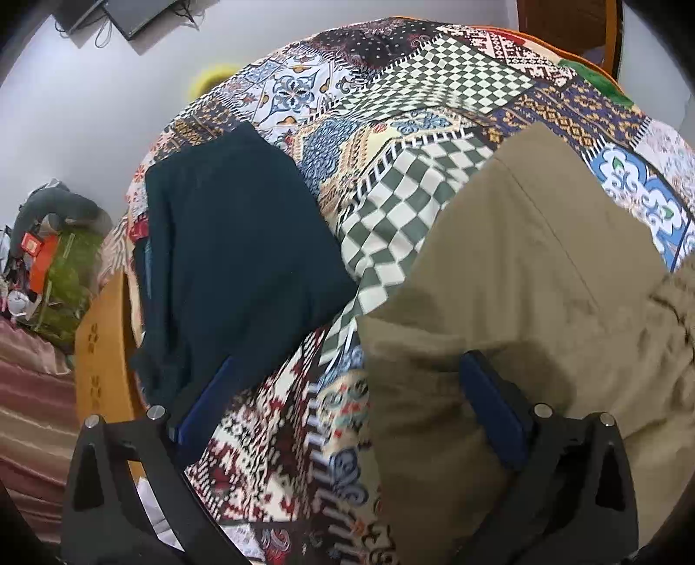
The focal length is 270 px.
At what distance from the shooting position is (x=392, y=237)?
0.161 metres

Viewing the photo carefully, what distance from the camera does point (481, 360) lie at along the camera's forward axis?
3.51 inches

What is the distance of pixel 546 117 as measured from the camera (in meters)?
0.198

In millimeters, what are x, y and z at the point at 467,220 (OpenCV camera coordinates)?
(59, -30, 121)

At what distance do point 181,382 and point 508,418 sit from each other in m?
0.243

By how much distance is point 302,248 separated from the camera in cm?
19.8

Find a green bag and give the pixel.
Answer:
(65, 277)

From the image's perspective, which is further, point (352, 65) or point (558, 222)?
point (352, 65)

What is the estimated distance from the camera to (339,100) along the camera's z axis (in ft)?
1.104

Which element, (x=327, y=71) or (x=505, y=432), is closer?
(x=505, y=432)

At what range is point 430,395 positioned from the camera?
0.097m

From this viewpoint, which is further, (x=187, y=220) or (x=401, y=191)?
(x=187, y=220)

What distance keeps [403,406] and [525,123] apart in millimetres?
306

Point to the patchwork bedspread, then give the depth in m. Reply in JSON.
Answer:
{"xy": [391, 191], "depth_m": 0.171}

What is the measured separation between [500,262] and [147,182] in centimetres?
40.1

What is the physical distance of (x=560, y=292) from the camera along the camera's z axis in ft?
0.298

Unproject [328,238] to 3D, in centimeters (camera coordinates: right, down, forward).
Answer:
(-1.5, -3.0, 19.1)

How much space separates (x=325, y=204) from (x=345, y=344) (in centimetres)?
13.3

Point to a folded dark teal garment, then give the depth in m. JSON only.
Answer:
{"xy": [234, 252], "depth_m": 0.227}

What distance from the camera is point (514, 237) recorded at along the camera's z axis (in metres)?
0.110
